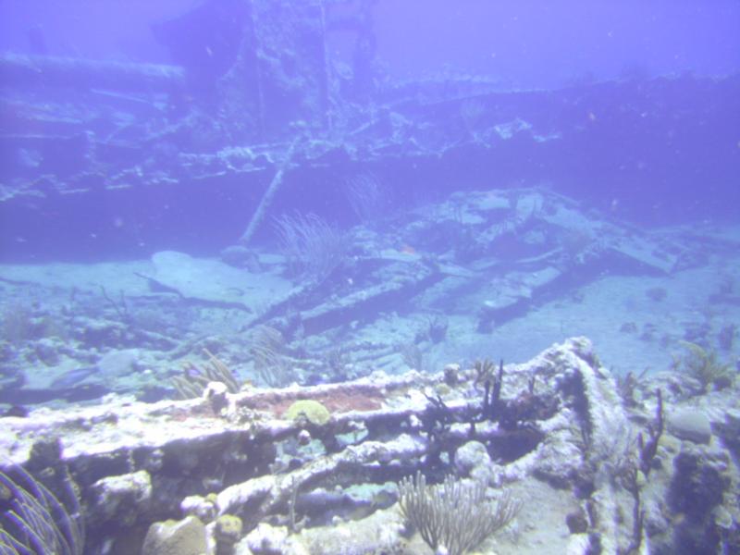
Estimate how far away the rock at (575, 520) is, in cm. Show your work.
Endpoints: (576, 510), (576, 533)
Physical size ≈ 16.8 cm
Apparent size = 533 − 510 = 23 px
Focal length ≈ 400 px
Distance = focal length × physical size ÷ apparent size = 400 × 16.8 ÷ 23 = 292.2 cm
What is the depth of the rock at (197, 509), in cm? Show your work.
Endpoints: (179, 508), (218, 508)
Physical size ≈ 23.7 cm
Apparent size = 218 − 179 = 39 px
Distance = focal length × physical size ÷ apparent size = 400 × 23.7 ÷ 39 = 243.1 cm
